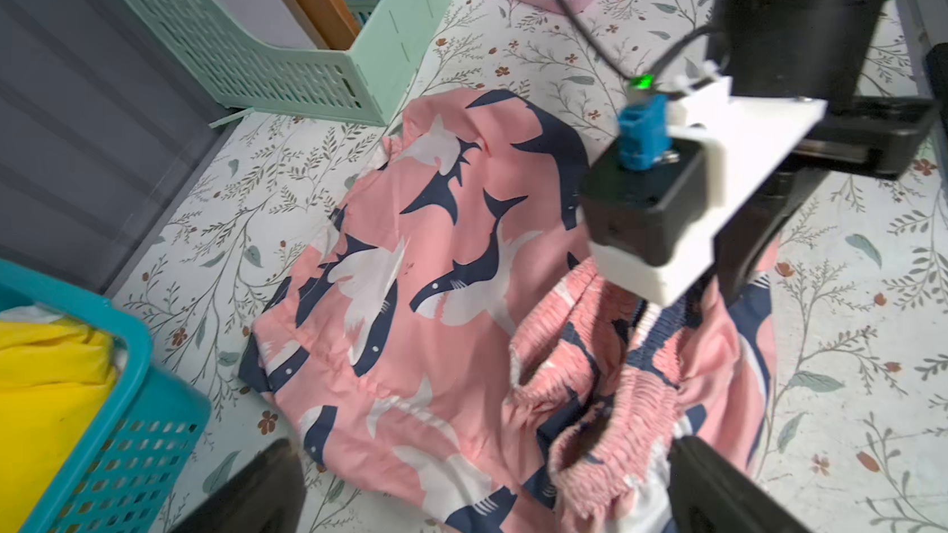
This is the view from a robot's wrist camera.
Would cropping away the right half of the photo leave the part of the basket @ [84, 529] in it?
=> Yes
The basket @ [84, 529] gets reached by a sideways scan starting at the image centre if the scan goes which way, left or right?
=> Left
